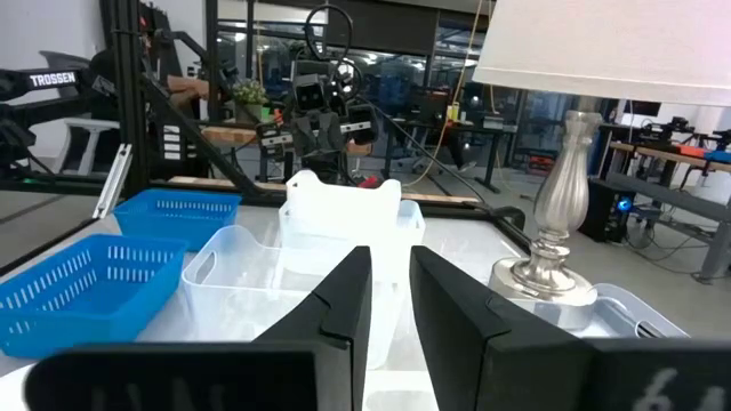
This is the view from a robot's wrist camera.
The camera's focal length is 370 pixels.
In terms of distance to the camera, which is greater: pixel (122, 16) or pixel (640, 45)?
Pixel (122, 16)
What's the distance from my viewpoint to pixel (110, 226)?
58.7 centimeters
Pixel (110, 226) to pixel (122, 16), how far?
36.0 centimeters
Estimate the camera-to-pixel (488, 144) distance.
437.2 centimeters
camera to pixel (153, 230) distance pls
50.5 centimeters
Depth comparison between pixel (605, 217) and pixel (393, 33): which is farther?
Pixel (393, 33)
